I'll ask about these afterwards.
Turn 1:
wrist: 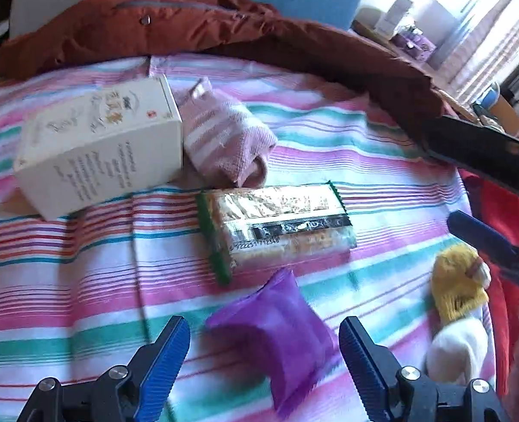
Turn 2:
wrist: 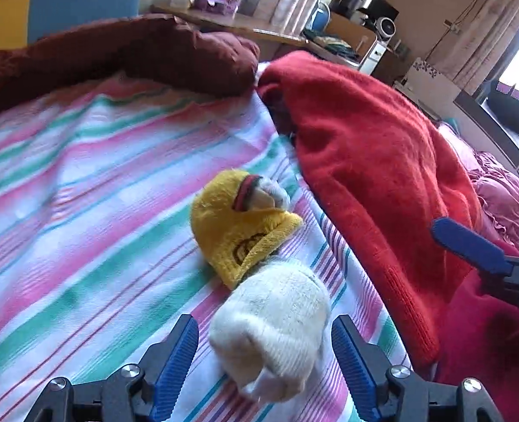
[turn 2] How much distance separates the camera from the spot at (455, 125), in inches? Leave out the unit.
82.4
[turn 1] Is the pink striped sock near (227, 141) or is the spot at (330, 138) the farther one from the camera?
spot at (330, 138)
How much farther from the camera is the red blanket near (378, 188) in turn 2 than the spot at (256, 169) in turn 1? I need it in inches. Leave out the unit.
2.8
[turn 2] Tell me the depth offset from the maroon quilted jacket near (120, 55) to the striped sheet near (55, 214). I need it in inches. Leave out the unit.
-5.0
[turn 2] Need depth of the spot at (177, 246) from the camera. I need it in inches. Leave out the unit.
6.8
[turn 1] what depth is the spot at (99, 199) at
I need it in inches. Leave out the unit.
5.6
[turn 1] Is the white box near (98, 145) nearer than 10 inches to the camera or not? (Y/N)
Y
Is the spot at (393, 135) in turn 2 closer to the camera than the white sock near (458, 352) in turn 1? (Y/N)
N
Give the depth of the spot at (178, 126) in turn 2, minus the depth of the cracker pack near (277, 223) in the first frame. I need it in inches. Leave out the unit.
4.4
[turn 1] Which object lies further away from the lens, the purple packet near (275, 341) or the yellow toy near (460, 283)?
yellow toy
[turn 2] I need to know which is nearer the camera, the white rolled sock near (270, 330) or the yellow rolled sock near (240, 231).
white rolled sock
